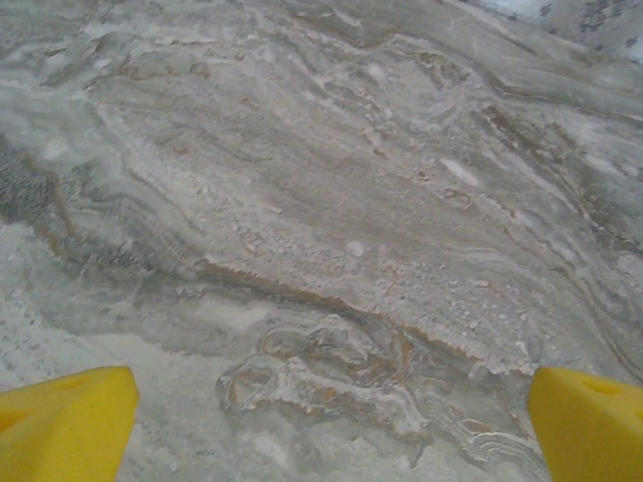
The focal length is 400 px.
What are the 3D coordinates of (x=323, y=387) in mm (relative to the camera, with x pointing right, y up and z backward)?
(-2, -71, -193)

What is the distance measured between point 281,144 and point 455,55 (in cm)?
21.9

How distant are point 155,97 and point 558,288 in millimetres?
295

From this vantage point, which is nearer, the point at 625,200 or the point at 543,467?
the point at 543,467

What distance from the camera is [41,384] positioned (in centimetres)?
7.7

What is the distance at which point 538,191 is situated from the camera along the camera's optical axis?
1.008 feet

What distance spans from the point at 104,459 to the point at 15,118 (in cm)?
22.1

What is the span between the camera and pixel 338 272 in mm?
226

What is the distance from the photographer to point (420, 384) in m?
0.207

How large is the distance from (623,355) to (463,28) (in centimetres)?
33.3

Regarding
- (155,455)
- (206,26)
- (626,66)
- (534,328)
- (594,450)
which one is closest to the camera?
(594,450)

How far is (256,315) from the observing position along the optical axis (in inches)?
7.94

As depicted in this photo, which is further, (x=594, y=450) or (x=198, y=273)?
(x=198, y=273)

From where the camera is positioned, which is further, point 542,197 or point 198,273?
point 542,197

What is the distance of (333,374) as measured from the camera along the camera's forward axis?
7.77 inches

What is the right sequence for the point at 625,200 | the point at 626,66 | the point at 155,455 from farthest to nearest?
the point at 626,66 > the point at 625,200 > the point at 155,455

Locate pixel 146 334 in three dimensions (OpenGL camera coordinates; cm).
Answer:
(-8.4, -4.4, -18.4)

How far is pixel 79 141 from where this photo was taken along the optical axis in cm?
22.4

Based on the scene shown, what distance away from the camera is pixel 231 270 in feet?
0.689

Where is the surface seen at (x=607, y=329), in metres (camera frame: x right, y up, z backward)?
(0.186, -0.058, -0.258)

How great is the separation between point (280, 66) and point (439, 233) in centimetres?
17.3

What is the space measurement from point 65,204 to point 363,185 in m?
0.172

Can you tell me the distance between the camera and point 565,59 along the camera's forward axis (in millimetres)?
426
